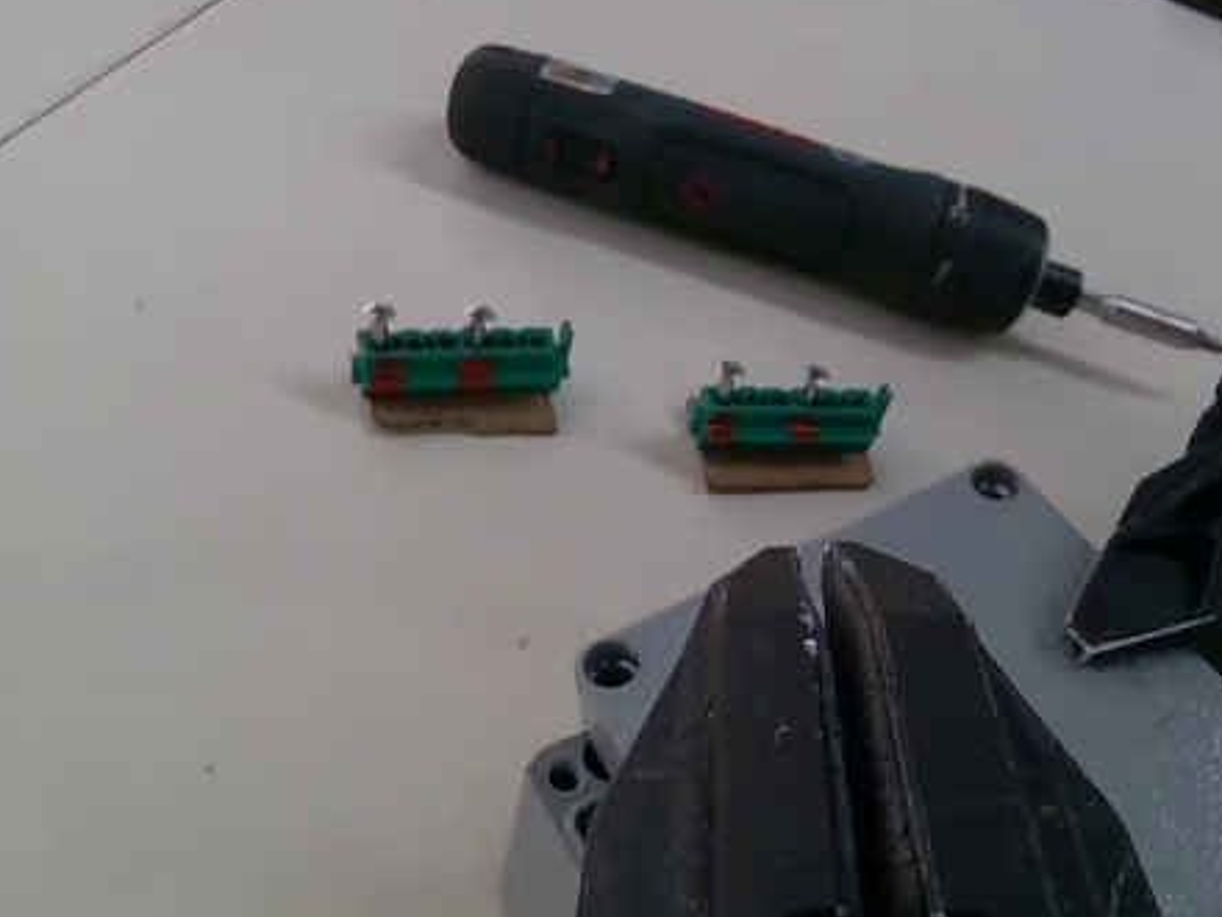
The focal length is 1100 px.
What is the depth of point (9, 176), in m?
0.263
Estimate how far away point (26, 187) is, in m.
0.263
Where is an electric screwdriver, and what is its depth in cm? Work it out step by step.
Position in the image: (920, 243)
Opposite edges: (819, 276), (859, 158)
Apparent span = √((859 - 819)² + (276 - 158)²) = 125 px
Real span ≈ 3.4 cm
Depth = focal length × real span / apparent span = 1100 × 3.4 / 125 = 29.9 cm
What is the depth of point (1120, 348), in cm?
34.5
